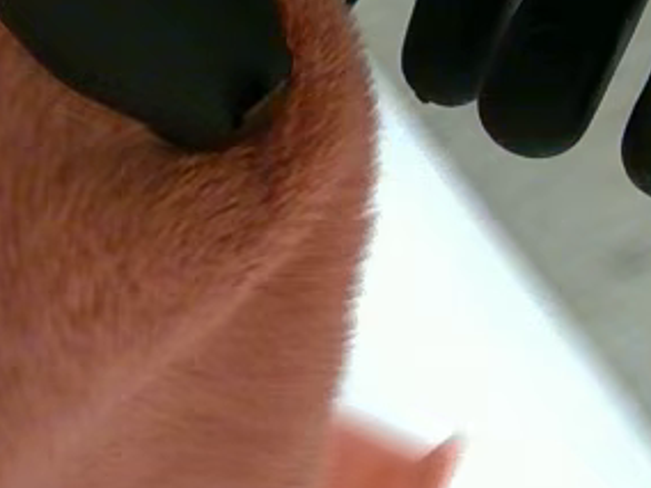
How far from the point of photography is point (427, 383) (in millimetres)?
513

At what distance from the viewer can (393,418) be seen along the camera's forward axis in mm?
474

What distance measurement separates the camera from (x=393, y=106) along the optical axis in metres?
0.723

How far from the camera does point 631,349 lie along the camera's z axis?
65.9 centimetres

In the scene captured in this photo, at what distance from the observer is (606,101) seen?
0.641 meters

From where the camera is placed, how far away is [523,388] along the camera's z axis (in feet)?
1.909

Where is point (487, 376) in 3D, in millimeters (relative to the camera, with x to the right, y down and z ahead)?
(101, 82, 561)

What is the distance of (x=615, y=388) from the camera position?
670 mm

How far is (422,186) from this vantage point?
672 millimetres

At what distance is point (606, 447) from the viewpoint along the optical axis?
60.5 centimetres

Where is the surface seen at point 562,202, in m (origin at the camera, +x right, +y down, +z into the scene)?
(0.180, -0.031, 0.671)
